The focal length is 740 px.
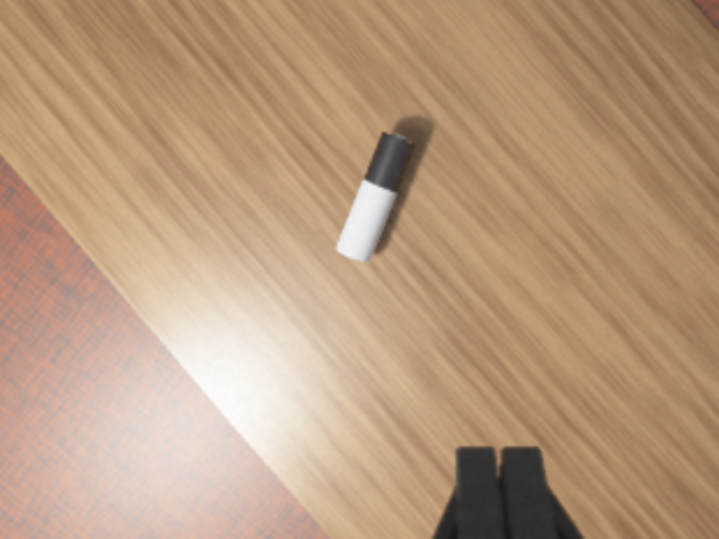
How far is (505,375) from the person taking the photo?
0.30 meters

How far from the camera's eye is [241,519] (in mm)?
328

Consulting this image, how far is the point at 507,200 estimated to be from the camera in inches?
11.35

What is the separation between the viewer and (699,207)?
273 mm

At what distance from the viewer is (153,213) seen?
12.60 inches

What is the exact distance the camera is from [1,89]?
0.33 meters

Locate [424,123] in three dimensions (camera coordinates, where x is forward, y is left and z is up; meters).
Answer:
(0.292, -0.026, 0.058)

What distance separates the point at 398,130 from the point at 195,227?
9.4 cm

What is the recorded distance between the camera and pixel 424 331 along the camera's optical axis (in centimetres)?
30.1

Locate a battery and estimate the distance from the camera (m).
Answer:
(375, 197), 0.285 m

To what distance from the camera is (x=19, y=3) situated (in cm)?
32.2

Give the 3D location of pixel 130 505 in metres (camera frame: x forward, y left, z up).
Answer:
(0.338, 0.098, -0.102)
